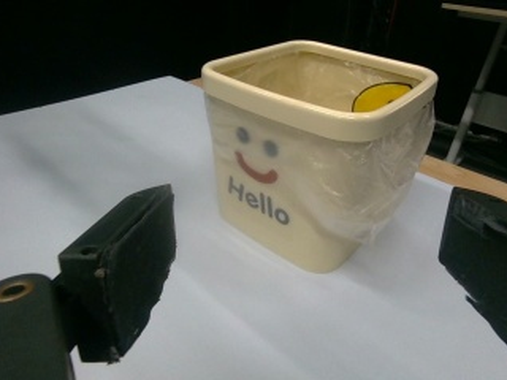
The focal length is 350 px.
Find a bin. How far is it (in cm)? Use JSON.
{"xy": [322, 138], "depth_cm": 22.1}
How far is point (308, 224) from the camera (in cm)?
26.9
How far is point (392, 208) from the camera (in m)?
0.260
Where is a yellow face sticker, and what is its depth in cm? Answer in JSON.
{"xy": [379, 94], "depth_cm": 33.3}
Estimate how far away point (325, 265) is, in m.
0.293
